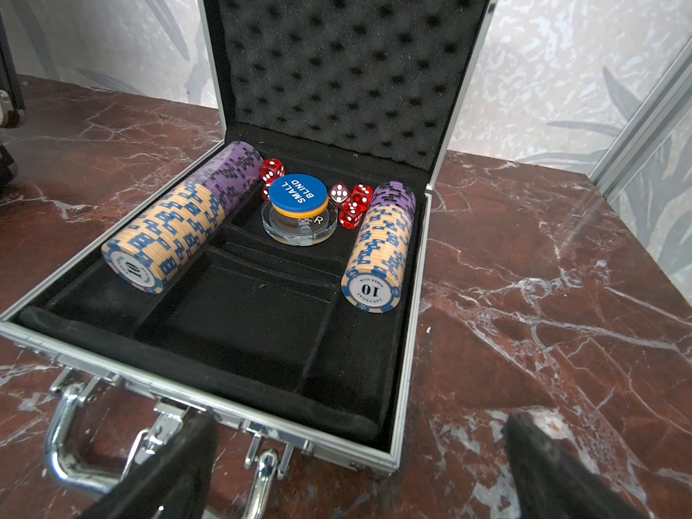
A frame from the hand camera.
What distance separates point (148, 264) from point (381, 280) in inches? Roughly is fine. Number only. 5
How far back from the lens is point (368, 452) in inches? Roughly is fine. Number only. 5
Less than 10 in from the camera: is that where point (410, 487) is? yes
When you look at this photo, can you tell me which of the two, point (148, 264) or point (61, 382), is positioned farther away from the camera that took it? point (148, 264)
